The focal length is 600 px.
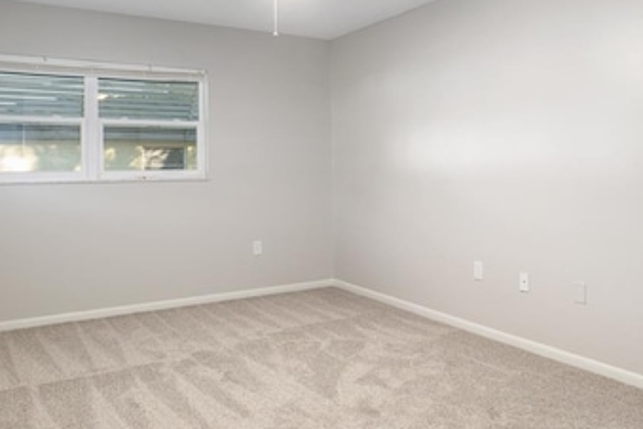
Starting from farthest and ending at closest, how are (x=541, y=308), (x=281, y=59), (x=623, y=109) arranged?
(x=281, y=59), (x=541, y=308), (x=623, y=109)

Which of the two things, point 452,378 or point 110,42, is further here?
point 110,42

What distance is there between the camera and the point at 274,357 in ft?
12.5

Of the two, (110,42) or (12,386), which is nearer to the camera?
(12,386)

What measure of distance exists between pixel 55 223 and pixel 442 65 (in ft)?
10.4

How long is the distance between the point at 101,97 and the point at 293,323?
2371 mm

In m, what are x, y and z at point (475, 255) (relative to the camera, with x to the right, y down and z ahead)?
(1.10, 0.28, 4.22)

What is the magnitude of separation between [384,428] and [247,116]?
3.35 m

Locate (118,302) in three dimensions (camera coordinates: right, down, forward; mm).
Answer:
(-1628, 697, 4990)

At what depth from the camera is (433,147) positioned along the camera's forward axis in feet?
14.8

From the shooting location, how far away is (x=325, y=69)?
18.9 feet

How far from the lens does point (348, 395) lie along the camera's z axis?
126 inches

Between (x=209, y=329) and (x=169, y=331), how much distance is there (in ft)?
0.93

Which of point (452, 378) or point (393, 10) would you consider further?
point (393, 10)

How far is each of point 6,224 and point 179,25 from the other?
2.07m

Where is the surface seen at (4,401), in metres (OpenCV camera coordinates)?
(-1.62, 0.95, 3.25)

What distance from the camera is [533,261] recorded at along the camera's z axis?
3749 mm

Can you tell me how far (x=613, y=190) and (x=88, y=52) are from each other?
12.9 feet

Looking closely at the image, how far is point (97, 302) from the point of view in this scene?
4914mm

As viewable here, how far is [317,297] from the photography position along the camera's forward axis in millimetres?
5446

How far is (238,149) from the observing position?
540 cm

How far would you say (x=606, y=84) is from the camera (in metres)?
3.19

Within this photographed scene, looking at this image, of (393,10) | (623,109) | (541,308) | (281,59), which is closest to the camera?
(623,109)
